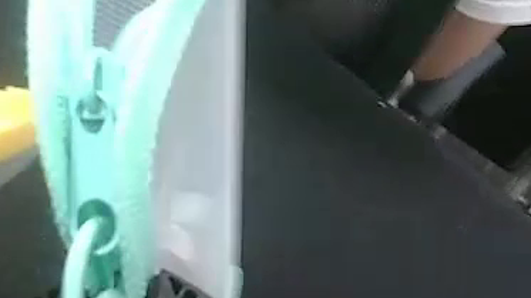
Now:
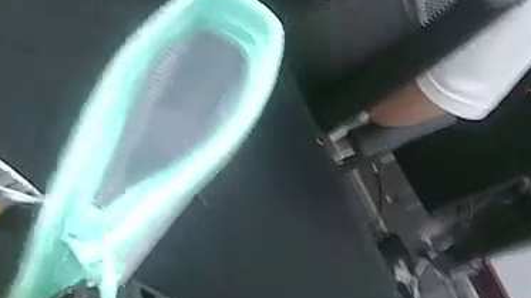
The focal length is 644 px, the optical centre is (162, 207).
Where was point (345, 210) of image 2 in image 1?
[446, 159]
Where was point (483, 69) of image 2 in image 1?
out of view
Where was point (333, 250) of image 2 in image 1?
[455, 206]
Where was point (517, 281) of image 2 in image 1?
out of view
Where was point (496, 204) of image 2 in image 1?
out of view
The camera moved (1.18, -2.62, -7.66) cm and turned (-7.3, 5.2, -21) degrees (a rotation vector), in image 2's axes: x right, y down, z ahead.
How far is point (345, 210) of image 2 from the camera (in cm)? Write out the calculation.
Match in image 1: (446, 159)
Lens distortion: small
With the camera's turn undone = (446, 159) rotated by (7.3, -5.2, 21) degrees = (395, 173)
Parallax in x = 395 − 345 = 50 px
Pixels from centre = 395 − 162 = 233 px
Depth = (focal length × move right − pixels from centre × move ahead) / parallax = (644 × 1.18 − 233 × (-7.66)) / 50 = (759.92 − (-1784.78)) / 50 = 2544.7 / 50 = 50.9 cm
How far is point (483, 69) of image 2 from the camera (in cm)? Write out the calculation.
Match in image 1: out of view, so can't triangulate
Depth ≈ 62.9 cm
